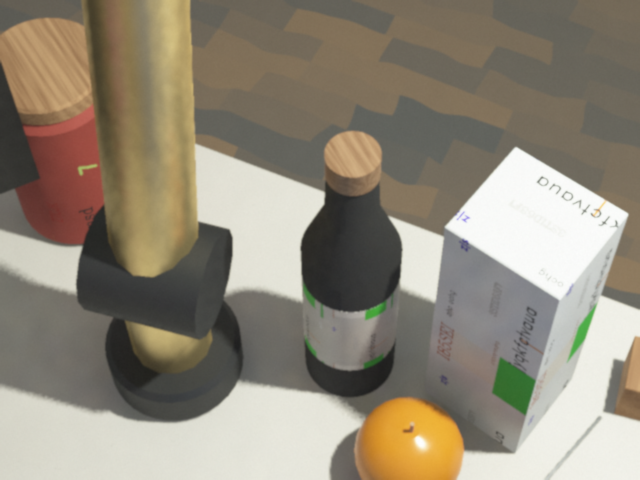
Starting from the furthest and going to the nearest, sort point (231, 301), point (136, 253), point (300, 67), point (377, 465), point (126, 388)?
point (300, 67) > point (231, 301) > point (126, 388) > point (377, 465) > point (136, 253)

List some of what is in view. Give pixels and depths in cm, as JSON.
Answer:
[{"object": "bottle", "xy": [351, 274], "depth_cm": 73.5}]

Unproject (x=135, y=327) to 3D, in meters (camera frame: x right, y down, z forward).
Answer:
(-0.112, 0.053, 0.791)

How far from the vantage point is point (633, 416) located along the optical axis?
2.773ft

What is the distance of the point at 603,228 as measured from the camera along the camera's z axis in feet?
2.266

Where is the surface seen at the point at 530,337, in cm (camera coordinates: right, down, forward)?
(11.6, 5.4, 71.6)

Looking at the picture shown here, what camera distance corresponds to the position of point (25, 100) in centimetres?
80.3

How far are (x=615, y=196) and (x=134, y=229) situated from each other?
134.2cm

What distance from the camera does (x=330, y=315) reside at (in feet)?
2.531

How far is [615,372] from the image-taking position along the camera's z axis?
867 millimetres

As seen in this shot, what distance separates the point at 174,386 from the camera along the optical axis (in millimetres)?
827

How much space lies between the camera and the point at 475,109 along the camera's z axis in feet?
6.655

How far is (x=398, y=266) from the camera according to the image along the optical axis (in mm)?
752

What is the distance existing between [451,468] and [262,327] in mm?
177

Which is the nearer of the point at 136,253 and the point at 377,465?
the point at 136,253

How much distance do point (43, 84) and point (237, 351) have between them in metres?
0.209

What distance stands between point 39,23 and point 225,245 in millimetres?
201

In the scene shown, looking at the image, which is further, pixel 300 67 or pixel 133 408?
pixel 300 67
